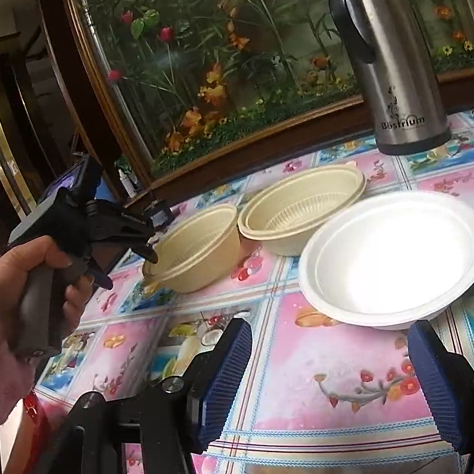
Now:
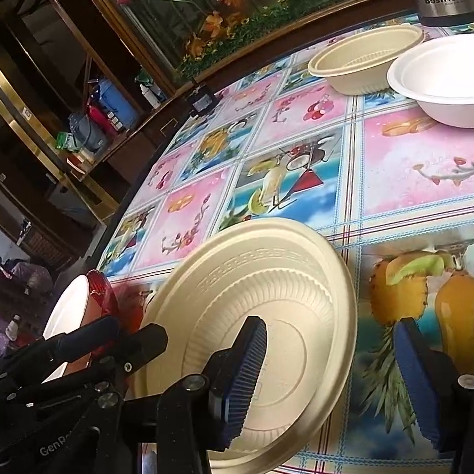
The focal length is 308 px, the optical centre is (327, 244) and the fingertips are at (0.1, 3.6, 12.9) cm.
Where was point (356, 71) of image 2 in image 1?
[279, 237]
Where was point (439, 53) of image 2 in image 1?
[367, 223]
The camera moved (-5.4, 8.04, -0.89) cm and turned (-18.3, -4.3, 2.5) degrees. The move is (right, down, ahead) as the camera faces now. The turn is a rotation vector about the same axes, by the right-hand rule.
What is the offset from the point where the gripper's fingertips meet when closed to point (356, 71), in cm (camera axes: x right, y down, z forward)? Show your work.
Same point in image 1: (279, 237)
Lens distortion: too large to triangulate
Depth by eye ~ 26.9 cm
Right of the camera ~ 2.8 cm
Down from the camera ~ -17.1 cm
Offset = (right, down, depth) - fingertips = (2.8, -17.1, 26.9) - (0.1, 3.6, 12.9) = (2.7, -20.7, 14.0) cm
Between the fingers? no
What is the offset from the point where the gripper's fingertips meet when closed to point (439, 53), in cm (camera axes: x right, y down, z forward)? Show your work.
Same point in image 1: (367, 223)
Lens distortion: too large to triangulate
Depth by eye ~ 23.4 cm
Right of the camera ~ 10.5 cm
Down from the camera ~ -18.0 cm
Offset = (right, down, depth) - fingertips = (10.5, -18.0, 23.4) - (0.1, 3.6, 12.9) = (10.4, -21.6, 10.5) cm
Between the fingers? no
